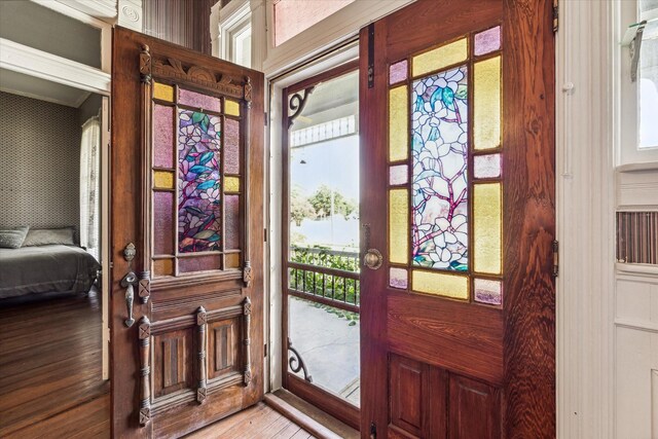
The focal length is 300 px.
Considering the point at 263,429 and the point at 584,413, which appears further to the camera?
the point at 263,429

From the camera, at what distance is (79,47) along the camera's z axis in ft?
8.23

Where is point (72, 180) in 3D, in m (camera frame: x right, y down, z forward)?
(-5.39, -0.82, 6.33)

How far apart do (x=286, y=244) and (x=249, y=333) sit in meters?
0.66

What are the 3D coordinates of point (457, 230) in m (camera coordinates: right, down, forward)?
(0.53, 0.05, 1.25)

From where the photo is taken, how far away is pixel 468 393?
3.98ft

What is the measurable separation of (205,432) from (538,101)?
2363mm

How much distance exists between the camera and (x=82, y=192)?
19.5 feet

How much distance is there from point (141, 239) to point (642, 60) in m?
2.17

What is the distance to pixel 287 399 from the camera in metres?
2.10

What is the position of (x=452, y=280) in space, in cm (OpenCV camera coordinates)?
(52, 25, 126)

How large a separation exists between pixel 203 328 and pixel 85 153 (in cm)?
600

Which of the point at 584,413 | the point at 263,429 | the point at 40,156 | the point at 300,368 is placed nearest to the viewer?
the point at 584,413

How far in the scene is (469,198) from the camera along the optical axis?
1.21 m

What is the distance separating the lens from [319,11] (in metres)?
1.84

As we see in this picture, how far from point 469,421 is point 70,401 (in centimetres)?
259

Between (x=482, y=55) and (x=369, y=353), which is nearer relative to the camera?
(x=482, y=55)

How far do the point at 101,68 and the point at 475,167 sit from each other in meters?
2.84

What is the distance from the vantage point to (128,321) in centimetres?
156

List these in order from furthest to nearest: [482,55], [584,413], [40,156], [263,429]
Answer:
1. [40,156]
2. [263,429]
3. [482,55]
4. [584,413]

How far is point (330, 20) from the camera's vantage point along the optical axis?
66.5 inches

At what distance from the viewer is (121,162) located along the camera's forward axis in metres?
1.56

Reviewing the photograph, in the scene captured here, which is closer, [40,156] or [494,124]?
[494,124]
